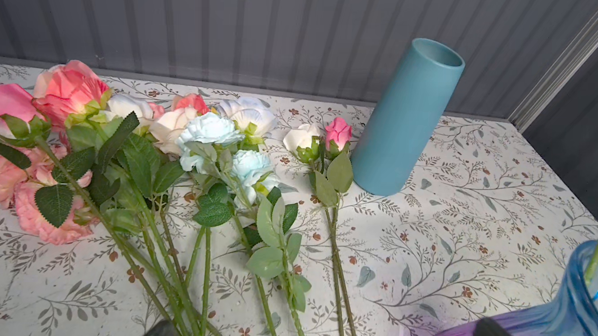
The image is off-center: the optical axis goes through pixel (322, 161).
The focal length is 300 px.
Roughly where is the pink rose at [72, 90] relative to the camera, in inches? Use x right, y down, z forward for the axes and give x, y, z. (-10.7, -2.9, 12.7)
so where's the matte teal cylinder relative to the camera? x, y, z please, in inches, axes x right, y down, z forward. (4.4, -2.7, 15.2)
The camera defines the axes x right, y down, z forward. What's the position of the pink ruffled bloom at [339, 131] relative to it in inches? (1.0, -2.0, 19.3)
